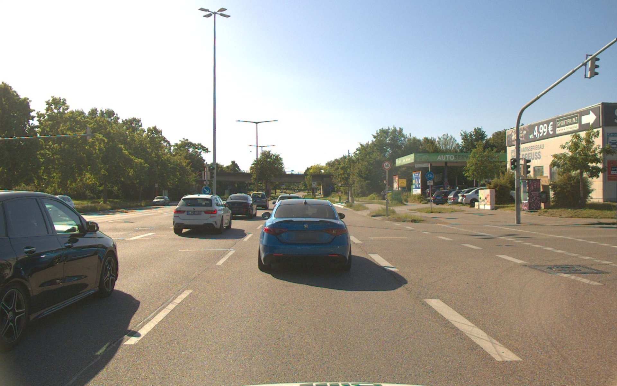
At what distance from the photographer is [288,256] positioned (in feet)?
30.7

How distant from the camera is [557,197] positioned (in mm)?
32637

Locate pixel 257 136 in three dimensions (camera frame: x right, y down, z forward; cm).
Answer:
(-866, -777, 7966)

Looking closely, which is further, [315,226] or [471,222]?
[471,222]

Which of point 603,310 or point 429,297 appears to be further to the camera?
point 429,297

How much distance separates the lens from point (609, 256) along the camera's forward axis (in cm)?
1292

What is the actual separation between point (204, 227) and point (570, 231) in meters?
14.0

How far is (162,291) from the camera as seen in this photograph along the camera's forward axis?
26.8 ft

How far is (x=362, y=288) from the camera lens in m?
8.58

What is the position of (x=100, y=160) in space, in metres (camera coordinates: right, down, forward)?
(-25.06, -3.30, 61.14)

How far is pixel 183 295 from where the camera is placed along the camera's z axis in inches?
309

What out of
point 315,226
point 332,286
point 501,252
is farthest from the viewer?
point 501,252

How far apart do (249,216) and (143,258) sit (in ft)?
63.6

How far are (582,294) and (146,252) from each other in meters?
10.0

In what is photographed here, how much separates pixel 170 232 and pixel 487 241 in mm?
11764

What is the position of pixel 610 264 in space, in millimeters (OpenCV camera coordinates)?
(6660, 1602, 11639)

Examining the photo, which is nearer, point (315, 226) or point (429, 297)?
point (429, 297)

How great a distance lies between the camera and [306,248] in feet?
30.7

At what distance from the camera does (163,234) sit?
19.3 m

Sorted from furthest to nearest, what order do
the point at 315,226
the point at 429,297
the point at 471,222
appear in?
the point at 471,222, the point at 315,226, the point at 429,297

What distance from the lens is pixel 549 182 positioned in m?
33.2

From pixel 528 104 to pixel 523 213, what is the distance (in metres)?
9.10

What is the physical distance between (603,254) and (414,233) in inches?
319
